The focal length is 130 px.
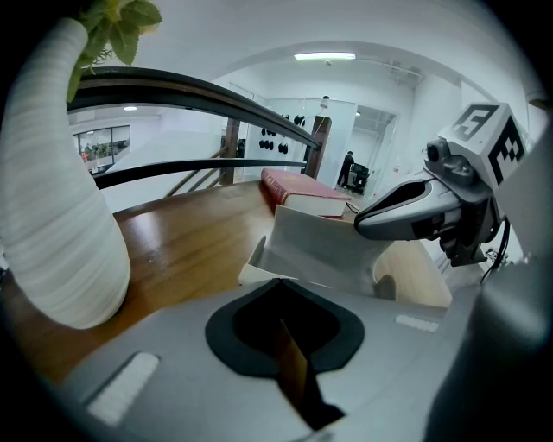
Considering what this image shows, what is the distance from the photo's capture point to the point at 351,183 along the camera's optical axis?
4.292 meters

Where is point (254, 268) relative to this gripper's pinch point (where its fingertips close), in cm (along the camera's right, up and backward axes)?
(-3.3, 0.3, -1.6)

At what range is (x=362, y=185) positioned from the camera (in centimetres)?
410.5

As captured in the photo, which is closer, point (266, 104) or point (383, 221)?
point (383, 221)

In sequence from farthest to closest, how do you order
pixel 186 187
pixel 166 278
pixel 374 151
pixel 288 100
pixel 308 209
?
pixel 374 151 > pixel 288 100 > pixel 186 187 > pixel 308 209 > pixel 166 278

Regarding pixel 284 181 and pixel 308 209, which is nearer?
pixel 308 209

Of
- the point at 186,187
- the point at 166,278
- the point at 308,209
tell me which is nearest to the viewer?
the point at 166,278

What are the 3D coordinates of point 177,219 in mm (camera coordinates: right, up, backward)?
(-161, -2, -178)

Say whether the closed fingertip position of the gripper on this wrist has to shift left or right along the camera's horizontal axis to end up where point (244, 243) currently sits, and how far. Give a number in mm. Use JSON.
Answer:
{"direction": "left", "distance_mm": 53}

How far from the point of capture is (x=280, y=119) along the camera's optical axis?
52.4 centimetres

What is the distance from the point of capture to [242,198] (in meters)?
0.296

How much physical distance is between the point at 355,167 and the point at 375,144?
3.397 feet

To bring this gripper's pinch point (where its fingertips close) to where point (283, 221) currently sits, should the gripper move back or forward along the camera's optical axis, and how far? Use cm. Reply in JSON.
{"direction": "forward", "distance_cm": 4.0}

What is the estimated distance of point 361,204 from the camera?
1.552 feet

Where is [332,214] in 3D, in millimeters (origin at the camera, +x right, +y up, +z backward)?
(129, 9, -301)

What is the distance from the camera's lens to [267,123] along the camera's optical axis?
1.602 feet

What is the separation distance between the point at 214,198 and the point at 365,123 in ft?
15.419

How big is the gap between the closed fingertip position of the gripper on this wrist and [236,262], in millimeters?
64

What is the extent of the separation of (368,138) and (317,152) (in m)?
3.858

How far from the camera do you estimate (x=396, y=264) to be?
0.178 m

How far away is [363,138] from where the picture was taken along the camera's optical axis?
3438 mm

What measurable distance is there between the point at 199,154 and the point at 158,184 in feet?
2.337

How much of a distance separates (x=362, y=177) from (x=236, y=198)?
16.263 feet

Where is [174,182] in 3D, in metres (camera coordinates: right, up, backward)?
(-1.389, 0.478, -1.448)

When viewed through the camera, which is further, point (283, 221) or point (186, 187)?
point (186, 187)

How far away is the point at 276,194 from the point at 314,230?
0.522ft

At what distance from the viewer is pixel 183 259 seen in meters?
0.123
